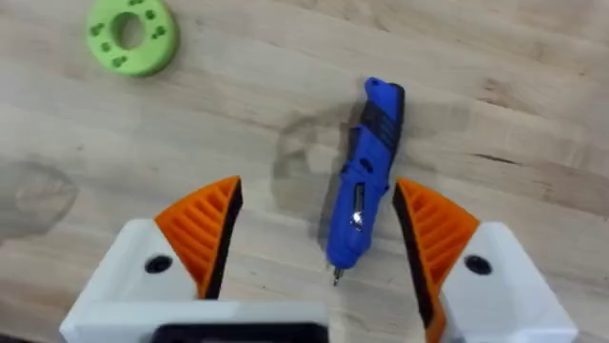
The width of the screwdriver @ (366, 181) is 5.3 cm.
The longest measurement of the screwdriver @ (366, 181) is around 22.7 cm.
